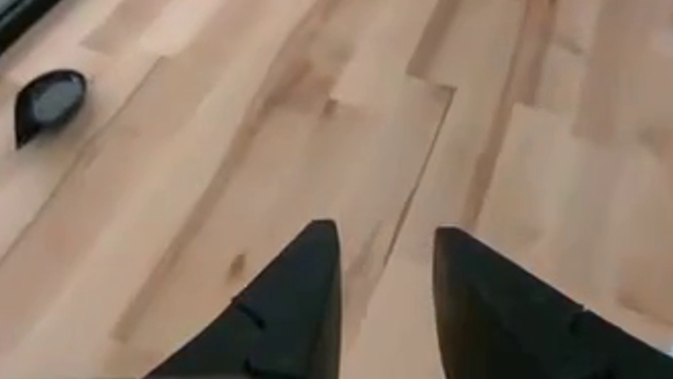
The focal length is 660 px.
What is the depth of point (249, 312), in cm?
7.4
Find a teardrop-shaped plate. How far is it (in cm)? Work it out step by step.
Pixel: (49, 100)
Opposite edges: (14, 118), (86, 84)
Apparent size = √((86 - 14)² + (118 - 84)²) = 80 px
Physical size ≈ 5.7 cm
Distance = focal length × physical size / apparent size = 660 × 5.7 / 80 = 47.0 cm
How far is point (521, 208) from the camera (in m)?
0.42
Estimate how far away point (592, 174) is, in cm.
44.0
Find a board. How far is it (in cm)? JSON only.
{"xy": [390, 60], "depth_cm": 52.3}
